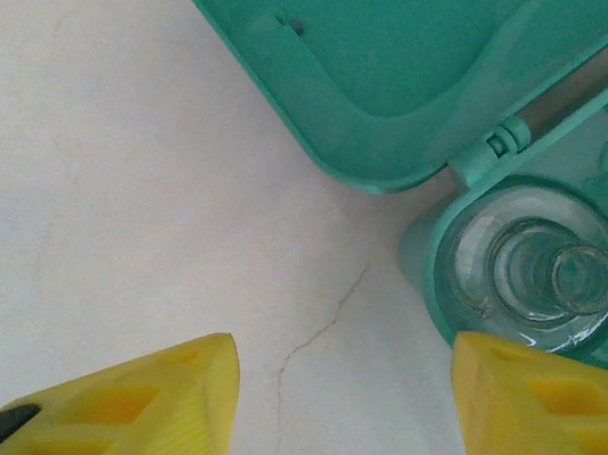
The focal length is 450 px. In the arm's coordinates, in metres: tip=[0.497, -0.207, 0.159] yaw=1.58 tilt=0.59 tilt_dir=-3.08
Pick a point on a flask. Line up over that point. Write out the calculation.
Flask: pixel (543, 282)
Spot straight below the gripper: (354, 294)
Gap right in the image ≈ 0.063 m
Gap up in the image ≈ 0.010 m
Image right, in the arm's axes = (cos(yaw), sin(yaw)) = (cos(1.58), sin(1.58)) = (-0.009, 1.000)
Image up, in the arm's axes = (-sin(yaw), cos(yaw)) = (-1.000, -0.009)
Move = gap right × image right + gap up × image up = 0.063 × (-0.009, 1.000) + 0.010 × (-1.000, -0.009) = (-0.011, 0.063) m
Target = tip + move = (0.497, -0.207) + (-0.011, 0.063) = (0.486, -0.144) m
Length of the move = √((-0.011)² + 0.063²) = 0.064 m
Lined up before the move (within 0.02 m)? 0.064 ≥ 0.02, so no
